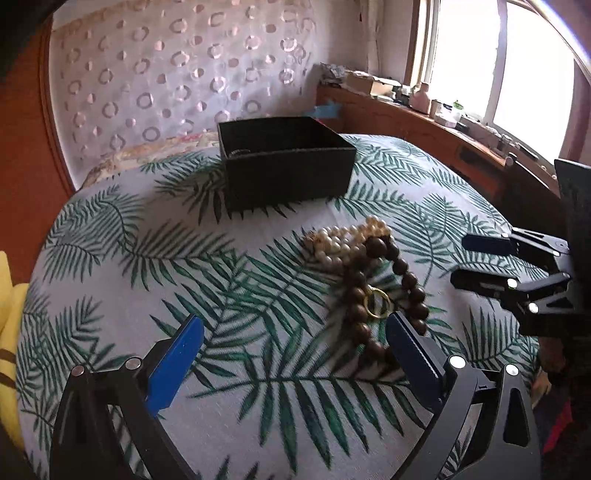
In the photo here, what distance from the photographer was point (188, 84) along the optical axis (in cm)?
132.9

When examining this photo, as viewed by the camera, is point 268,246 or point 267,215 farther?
point 267,215

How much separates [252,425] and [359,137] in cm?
45.6

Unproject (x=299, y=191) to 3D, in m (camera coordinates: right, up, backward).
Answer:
(0.004, 0.058, -0.216)

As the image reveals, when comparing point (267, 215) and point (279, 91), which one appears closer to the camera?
point (267, 215)

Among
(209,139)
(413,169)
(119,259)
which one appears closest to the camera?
(119,259)

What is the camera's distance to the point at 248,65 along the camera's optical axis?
142.1cm

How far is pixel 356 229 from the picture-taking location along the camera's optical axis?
18.6 centimetres

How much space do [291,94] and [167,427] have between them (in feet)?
7.476

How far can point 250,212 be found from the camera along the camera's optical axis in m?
0.211

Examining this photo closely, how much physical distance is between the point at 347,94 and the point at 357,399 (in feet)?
6.651

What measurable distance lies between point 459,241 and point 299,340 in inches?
8.17

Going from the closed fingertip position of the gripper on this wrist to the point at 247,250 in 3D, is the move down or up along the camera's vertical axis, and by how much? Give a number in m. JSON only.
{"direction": "up", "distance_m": 0.035}

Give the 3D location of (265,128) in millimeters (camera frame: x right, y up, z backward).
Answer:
(-40, 161, -265)

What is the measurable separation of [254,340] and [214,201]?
0.494 ft

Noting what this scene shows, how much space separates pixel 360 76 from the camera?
4.346 feet

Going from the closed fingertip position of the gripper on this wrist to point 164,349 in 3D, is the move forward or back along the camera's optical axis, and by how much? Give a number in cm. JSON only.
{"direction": "back", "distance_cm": 5.7}

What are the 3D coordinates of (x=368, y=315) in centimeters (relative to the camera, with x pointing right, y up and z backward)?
(5.0, -4.4, -14.6)

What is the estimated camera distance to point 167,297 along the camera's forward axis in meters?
0.143

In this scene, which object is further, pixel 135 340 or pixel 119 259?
pixel 119 259

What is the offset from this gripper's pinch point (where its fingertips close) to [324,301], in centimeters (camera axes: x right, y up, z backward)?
(2.0, 0.1, -2.1)

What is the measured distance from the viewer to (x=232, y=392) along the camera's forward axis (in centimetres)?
10.6

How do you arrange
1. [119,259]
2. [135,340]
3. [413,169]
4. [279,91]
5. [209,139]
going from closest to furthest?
[135,340] → [119,259] → [413,169] → [209,139] → [279,91]

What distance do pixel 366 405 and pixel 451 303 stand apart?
4.37 inches

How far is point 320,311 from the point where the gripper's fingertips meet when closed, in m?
0.023

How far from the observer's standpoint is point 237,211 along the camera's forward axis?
0.210m

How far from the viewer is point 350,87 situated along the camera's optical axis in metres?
1.504
